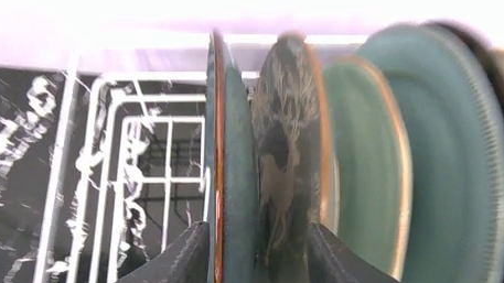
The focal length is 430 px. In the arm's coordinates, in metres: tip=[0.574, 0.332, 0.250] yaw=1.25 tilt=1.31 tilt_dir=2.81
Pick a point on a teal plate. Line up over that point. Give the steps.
Teal plate: at (229, 155)
Going straight down, the gripper lands at: (255, 269)
Gap right in the image ≈ -0.011 m
Gap up in the image ≈ 0.040 m
Image right, in the arm's axes = (cos(yaw), sin(yaw)) = (cos(1.25), sin(1.25)) = (0.315, 0.949)
Image up, in the arm's axes = (-sin(yaw), cos(yaw)) = (-0.949, 0.315)
Move = gap right · image right + gap up · image up = -0.011 · (0.315, 0.949) + 0.040 · (-0.949, 0.315) = (-0.041, 0.002) m
Goal = tip + move = (0.574, 0.332) + (-0.041, 0.002) = (0.533, 0.334) m
Distance to move = √((-0.041)² + 0.002²) = 0.041 m
Lined up already (within 0.02 m)? 0.041 ≥ 0.02, so no
